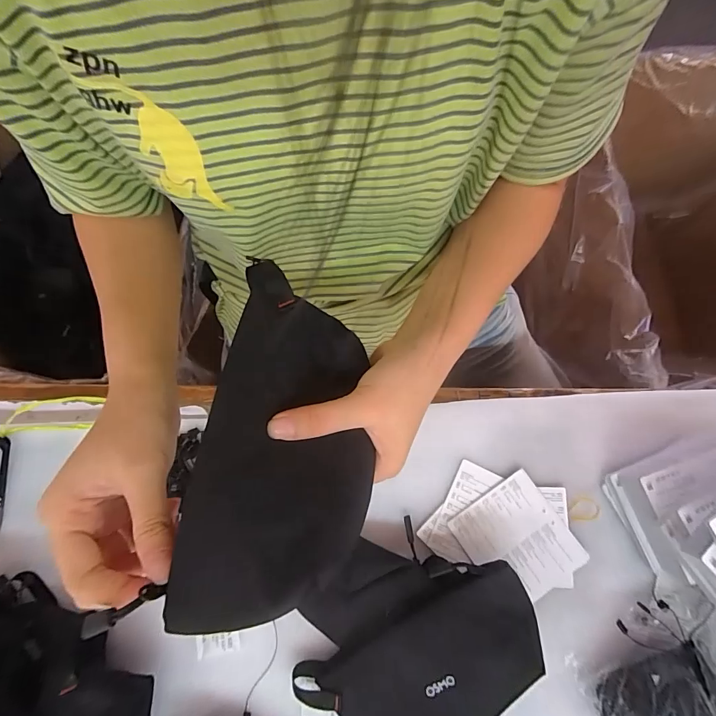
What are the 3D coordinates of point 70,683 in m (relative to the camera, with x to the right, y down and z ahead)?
(-0.228, 0.258, 0.308)

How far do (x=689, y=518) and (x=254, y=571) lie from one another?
336 millimetres

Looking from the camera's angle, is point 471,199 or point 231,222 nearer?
point 231,222

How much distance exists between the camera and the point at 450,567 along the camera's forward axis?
1.107 feet

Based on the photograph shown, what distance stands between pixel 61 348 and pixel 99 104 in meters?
0.803

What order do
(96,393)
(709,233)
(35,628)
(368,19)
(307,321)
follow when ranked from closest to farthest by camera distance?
(368,19)
(307,321)
(35,628)
(96,393)
(709,233)

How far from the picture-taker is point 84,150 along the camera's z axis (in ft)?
0.832

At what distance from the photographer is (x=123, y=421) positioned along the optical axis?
8.83 inches

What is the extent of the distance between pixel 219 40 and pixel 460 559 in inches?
16.62

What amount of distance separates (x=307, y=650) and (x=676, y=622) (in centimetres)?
32.5

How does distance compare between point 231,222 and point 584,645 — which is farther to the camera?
point 584,645

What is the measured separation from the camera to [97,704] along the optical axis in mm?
310

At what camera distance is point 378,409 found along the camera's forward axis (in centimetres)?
22.2

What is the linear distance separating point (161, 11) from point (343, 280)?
0.193 meters

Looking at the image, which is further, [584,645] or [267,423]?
[584,645]

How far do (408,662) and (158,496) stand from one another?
0.862ft

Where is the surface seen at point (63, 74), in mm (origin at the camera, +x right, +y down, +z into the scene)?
(-151, -146, 200)

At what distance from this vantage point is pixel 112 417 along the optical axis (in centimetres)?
22.8

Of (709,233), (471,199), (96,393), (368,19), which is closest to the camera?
(368,19)

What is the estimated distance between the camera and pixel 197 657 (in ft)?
1.189

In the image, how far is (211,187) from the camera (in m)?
0.242

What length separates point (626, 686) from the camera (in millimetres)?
324

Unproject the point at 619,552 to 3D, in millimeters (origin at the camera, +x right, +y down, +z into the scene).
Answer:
(247, 184, 368)
